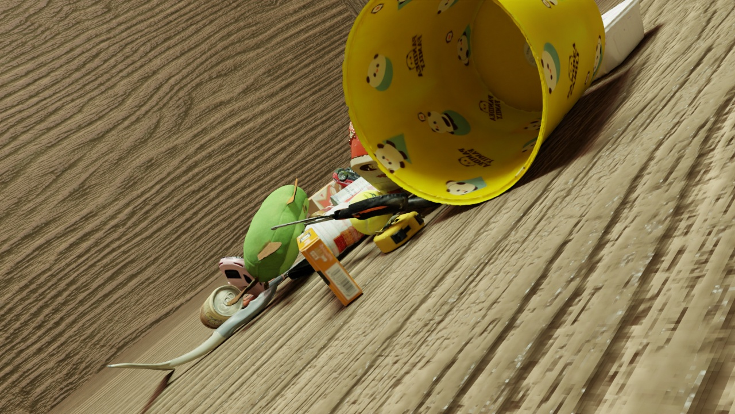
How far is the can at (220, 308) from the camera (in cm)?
95.0
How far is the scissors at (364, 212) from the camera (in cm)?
67.6
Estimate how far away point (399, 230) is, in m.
0.619
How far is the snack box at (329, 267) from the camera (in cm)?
60.2
